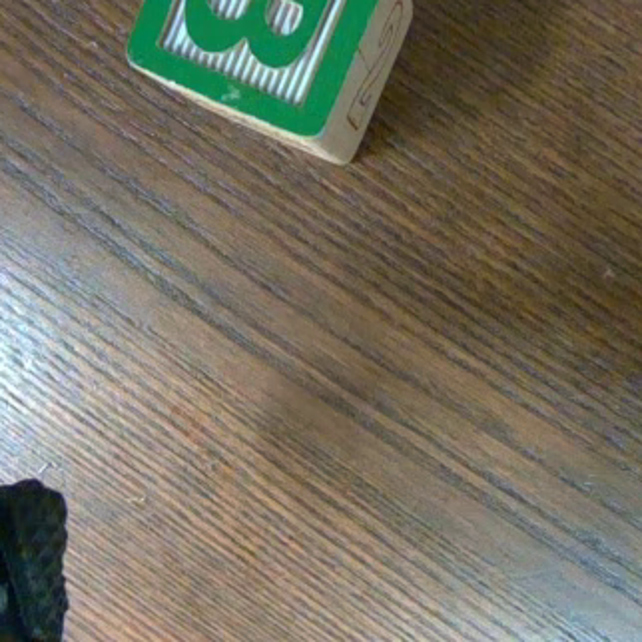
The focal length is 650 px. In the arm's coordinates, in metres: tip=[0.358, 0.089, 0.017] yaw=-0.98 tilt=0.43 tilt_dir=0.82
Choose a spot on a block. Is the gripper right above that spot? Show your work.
Block: pixel (278, 10)
Going straight down, the gripper lands at: (393, 462)
Offset right in the image ≈ -0.013 m
Offset up in the image ≈ 0.070 m
Image right, in the arm's axes = (cos(yaw), sin(yaw)) = (cos(-0.98), sin(-0.98)) = (0.557, -0.830)
Image up, in the arm's axes = (-sin(yaw), cos(yaw)) = (0.830, 0.557)
Move = offset right · image right + offset up · image up = -0.013 · (0.557, -0.830) + 0.070 · (0.830, 0.557) = (0.051, 0.050) m
New position = tip + move = (0.358, 0.089) + (0.051, 0.050) = (0.409, 0.139) m
Distance to move = √(0.051² + 0.050²) = 0.071 m
Lined up (within 0.02 m)? 0.071 ≥ 0.02, so no
